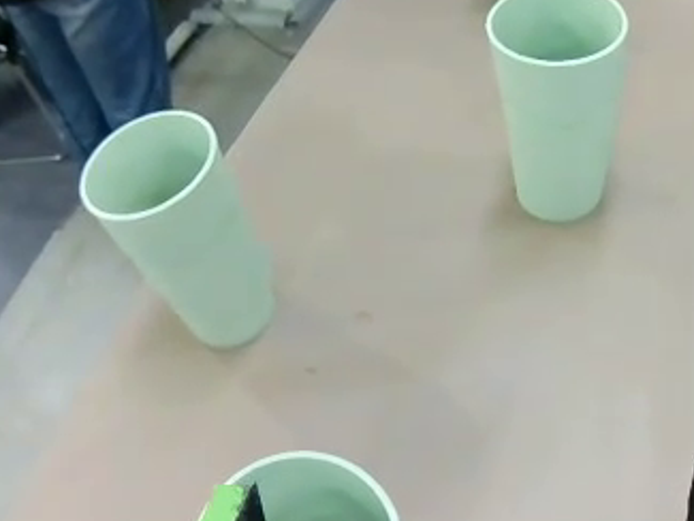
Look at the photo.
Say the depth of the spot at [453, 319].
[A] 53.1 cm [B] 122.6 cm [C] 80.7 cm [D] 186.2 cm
A
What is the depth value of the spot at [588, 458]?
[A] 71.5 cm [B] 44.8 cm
B
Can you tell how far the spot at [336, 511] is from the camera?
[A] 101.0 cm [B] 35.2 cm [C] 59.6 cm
B
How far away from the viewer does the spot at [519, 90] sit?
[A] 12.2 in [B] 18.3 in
B
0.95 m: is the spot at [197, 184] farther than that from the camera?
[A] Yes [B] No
B
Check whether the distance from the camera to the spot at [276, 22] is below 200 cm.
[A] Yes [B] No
B
